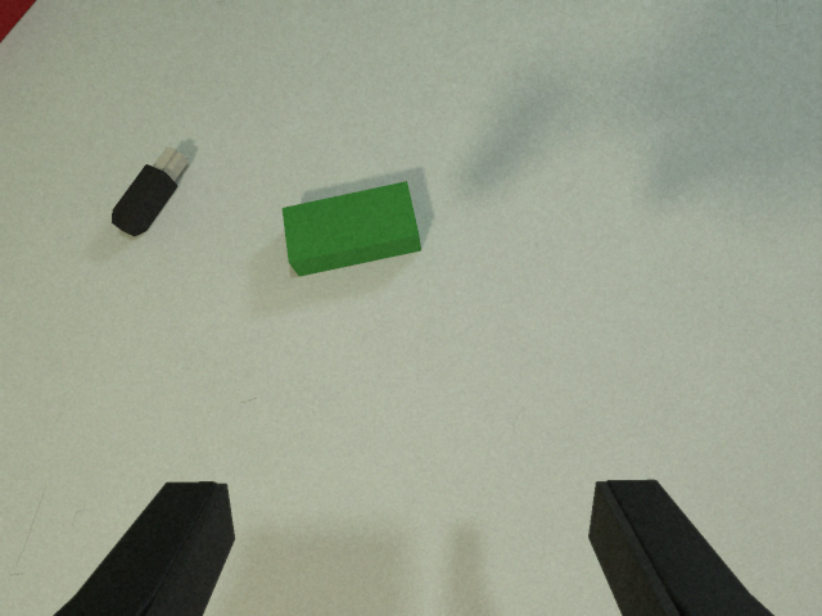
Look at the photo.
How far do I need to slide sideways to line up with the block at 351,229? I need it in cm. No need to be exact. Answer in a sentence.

Measured left/right from the fingertips, the block at 351,229 sits 3 centimetres left.

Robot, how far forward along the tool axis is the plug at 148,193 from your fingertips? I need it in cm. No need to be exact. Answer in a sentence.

To be level with the plug at 148,193, the gripper must still advance 20 centimetres.

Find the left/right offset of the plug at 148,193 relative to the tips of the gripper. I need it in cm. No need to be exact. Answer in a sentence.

The lateral shift required before the jaws line up with the plug at 148,193 is 14 centimetres left.

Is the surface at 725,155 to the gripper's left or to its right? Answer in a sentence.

For alignment with the surface at 725,155, the direction of travel is right.

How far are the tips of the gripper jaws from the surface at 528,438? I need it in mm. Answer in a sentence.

The gap between the jaw tips and the surface at 528,438 is about 147 millimetres.

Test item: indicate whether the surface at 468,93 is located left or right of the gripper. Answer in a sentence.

Horizontally, the surface at 468,93 is offset from the gripper to the right.

